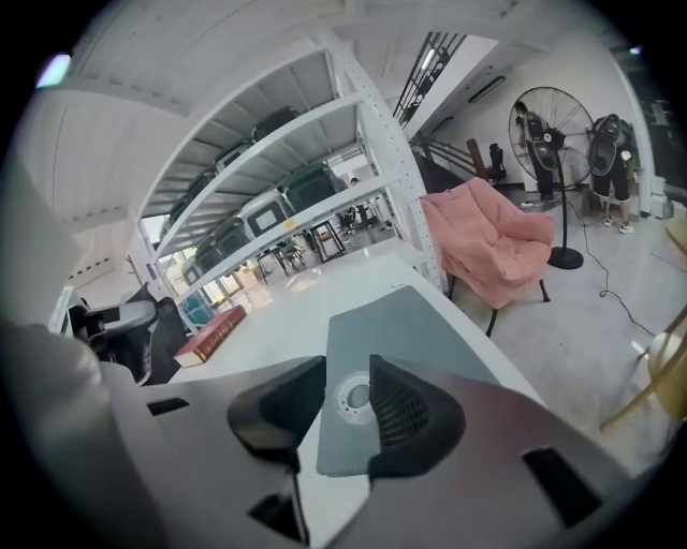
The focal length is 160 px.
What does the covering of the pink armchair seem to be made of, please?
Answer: It seems to be made of soft fabric.
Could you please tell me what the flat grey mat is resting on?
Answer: The white tabletop
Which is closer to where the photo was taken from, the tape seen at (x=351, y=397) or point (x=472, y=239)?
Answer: the tape seen at (x=351, y=397)
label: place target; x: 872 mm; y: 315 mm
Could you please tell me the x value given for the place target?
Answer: 872 mm
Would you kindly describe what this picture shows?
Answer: A fisheye view from above a gripper shows a white table with a grey mat, a disc and a red book, with metal shelving, a pink armchair, a large standing fan and people in the room behind.
